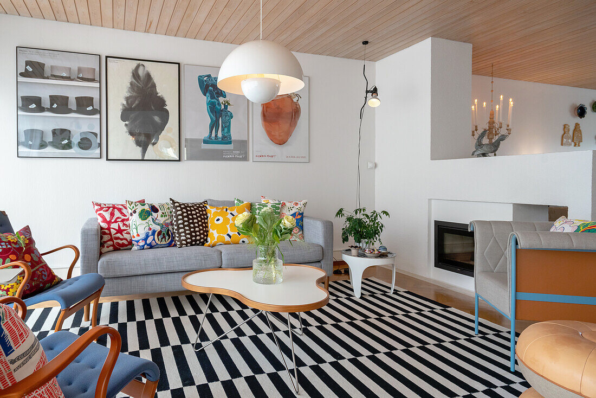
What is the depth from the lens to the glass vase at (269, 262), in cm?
252.3
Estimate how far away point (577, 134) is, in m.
6.379
